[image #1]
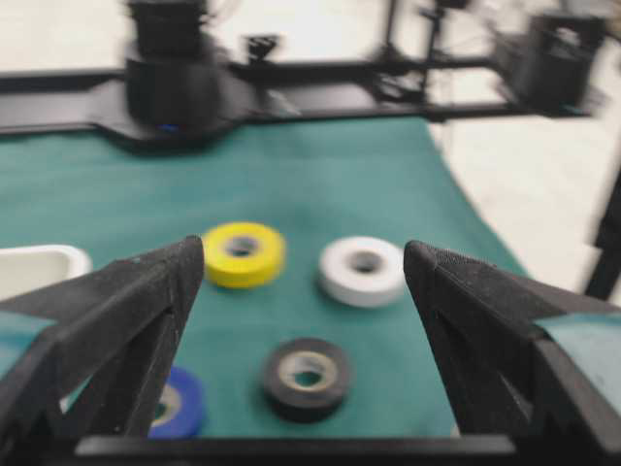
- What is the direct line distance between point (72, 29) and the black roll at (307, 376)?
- 2.854 metres
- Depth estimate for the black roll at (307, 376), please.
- 0.477 metres
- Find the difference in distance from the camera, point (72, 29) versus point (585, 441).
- 2.814 metres
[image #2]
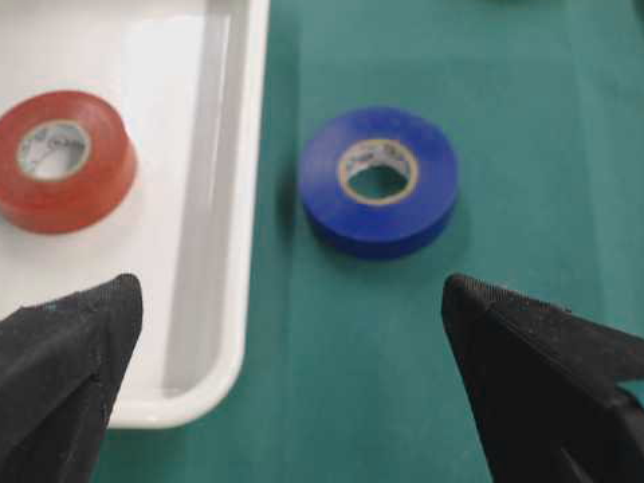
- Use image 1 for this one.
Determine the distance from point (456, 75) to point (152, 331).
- 0.949 metres
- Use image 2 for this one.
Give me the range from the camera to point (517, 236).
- 0.403 metres
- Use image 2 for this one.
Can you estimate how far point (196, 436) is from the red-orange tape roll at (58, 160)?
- 0.163 metres
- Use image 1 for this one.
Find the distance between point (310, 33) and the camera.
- 2.783 metres
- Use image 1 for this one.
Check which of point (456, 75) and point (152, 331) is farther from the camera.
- Point (456, 75)
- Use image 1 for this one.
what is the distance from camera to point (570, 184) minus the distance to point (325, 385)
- 1.488 metres
